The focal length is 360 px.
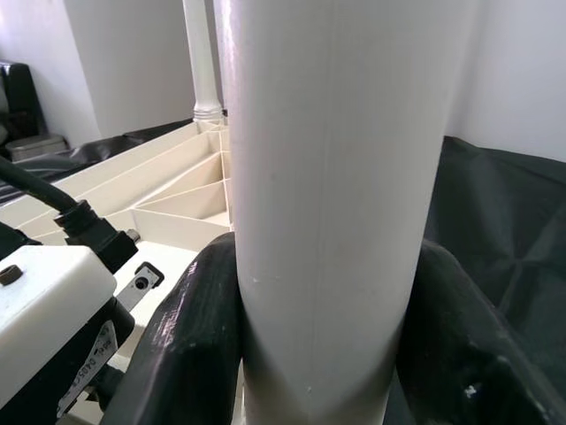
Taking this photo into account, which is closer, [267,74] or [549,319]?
[267,74]

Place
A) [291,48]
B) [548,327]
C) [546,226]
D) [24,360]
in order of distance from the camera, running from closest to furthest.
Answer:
[291,48], [24,360], [548,327], [546,226]

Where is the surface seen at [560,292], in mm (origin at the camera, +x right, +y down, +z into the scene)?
(221, 66, 283)

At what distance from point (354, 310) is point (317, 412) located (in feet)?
0.08

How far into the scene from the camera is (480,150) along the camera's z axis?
48.8cm

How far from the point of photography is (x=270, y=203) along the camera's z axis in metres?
0.06

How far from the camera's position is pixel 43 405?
97mm

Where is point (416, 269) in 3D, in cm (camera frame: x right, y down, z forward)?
(2.5, 1.1, 6.5)

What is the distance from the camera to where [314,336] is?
6.1 cm

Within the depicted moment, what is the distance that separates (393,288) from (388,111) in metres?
0.03

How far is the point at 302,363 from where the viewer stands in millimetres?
64

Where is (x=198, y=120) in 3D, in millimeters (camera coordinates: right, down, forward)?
(-136, -145, 587)

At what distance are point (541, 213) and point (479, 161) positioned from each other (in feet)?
0.37

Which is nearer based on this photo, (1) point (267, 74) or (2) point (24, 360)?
(1) point (267, 74)

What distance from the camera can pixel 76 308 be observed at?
3.95 inches

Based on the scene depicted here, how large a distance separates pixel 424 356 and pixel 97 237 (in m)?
0.12

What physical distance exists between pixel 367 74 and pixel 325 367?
0.162 ft

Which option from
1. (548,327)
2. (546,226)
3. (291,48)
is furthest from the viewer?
(546,226)

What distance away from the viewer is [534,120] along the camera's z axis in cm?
42.2

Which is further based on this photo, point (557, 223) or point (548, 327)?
point (557, 223)

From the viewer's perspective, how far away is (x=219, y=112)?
590 millimetres

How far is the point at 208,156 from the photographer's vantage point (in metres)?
0.59

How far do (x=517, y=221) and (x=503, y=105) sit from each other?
15.4 centimetres
